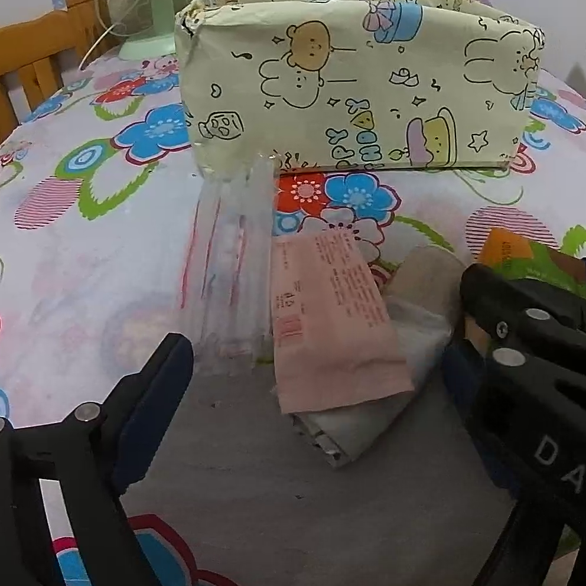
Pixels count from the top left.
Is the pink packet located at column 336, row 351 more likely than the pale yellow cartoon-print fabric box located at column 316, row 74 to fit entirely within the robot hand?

yes

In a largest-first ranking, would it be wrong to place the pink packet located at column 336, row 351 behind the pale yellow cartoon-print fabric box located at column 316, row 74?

no

